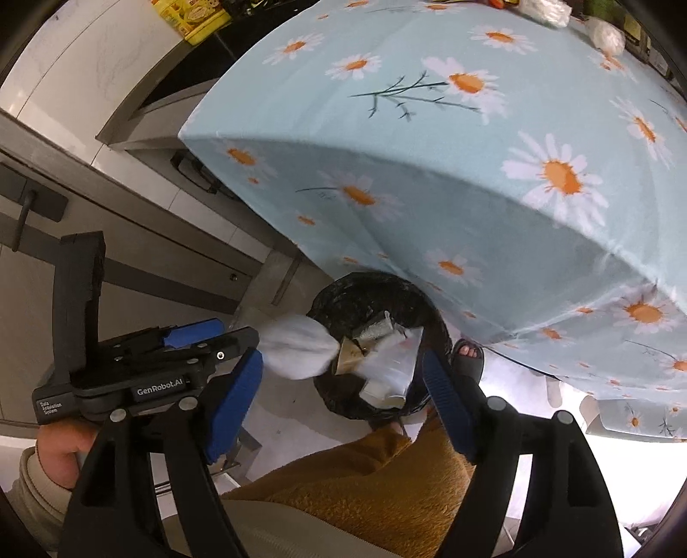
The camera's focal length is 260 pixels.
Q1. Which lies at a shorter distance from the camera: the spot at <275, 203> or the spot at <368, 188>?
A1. The spot at <368, 188>.

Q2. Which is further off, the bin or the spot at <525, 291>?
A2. The bin.

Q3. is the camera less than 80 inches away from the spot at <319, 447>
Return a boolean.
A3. True

